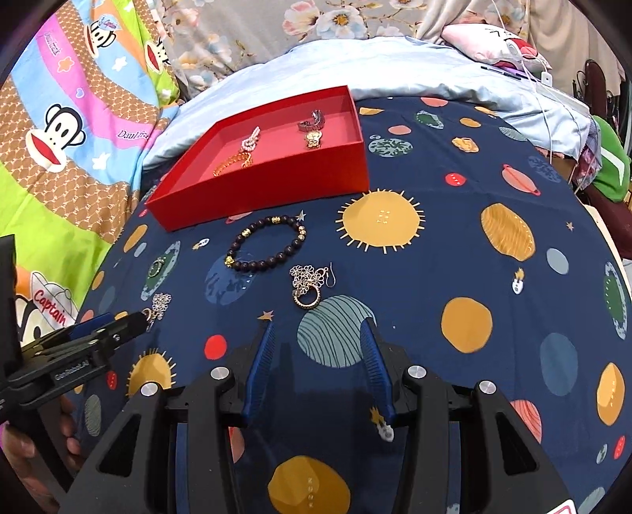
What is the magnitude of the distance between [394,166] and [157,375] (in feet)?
0.948

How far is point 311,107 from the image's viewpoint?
0.341 metres

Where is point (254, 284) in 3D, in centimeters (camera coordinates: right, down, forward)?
(-4.8, 1.4, 18.3)

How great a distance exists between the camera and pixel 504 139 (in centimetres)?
22.6

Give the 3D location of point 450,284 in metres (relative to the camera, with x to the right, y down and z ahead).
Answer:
(0.086, 0.012, 0.142)

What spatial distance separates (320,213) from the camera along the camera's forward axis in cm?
20.8

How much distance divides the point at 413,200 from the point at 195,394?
0.656ft

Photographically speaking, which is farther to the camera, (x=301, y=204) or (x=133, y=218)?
(x=133, y=218)

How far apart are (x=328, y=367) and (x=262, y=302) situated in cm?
6.8

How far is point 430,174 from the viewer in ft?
0.677

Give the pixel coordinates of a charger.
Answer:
(546, 77)

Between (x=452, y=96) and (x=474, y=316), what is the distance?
414 mm

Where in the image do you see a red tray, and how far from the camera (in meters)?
(257, 189), 0.210 meters

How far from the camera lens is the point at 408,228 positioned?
6.92 inches

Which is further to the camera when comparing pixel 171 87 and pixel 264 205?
pixel 171 87

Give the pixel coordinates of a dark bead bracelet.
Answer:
(264, 245)

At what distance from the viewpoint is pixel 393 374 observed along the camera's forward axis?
7.8 cm

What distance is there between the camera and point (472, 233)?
15.8 cm

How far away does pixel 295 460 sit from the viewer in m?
0.104

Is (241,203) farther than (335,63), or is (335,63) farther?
(335,63)

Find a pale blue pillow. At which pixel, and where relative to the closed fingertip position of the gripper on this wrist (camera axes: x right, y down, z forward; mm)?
[355, 63], offset (107, -612, 385)

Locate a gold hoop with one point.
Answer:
(310, 286)

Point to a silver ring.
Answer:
[157,267]
